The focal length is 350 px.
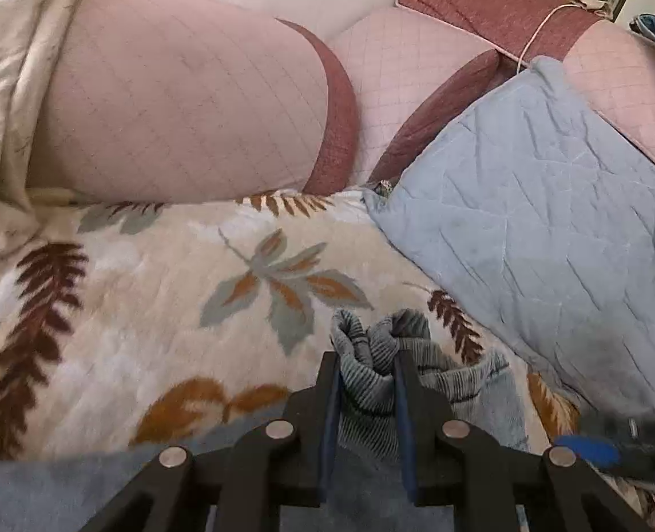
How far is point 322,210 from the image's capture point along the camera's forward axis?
0.437 meters

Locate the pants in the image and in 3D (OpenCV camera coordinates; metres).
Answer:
(371, 392), at (0.015, 0.044, 0.116)

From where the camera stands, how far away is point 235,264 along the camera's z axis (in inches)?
11.79

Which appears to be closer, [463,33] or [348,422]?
[348,422]

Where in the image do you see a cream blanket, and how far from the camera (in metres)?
(142,312), 0.217 metres

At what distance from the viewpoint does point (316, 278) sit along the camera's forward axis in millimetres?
331

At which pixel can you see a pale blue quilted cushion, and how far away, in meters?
(554,232), 0.365 meters

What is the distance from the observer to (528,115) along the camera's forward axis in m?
0.388

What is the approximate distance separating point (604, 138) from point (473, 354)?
34.1 centimetres

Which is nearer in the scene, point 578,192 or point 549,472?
point 549,472

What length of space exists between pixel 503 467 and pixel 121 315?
22.9cm

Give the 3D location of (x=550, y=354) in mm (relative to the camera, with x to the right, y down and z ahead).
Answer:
(272, 110, 362)

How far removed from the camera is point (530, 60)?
0.418 m

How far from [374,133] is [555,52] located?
33.1 cm

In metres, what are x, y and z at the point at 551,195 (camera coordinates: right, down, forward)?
(0.277, -0.090, 0.369)

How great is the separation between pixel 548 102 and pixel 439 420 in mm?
478

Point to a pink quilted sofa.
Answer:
(188,106)

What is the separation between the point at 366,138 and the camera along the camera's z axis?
0.524 m

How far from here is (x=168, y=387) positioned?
7.30 inches

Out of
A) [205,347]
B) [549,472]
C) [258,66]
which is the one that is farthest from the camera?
[258,66]

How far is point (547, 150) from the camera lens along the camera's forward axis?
1.226ft
